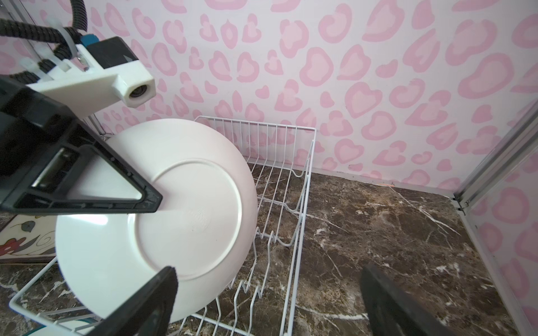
The lateral offset of the round white plate located at [113, 250] from the gripper fingertips is 12 centimetres to the left.
In the gripper's forward direction, the gap from the tips to the round white plate located at [113, 250] measures 4 centimetres.
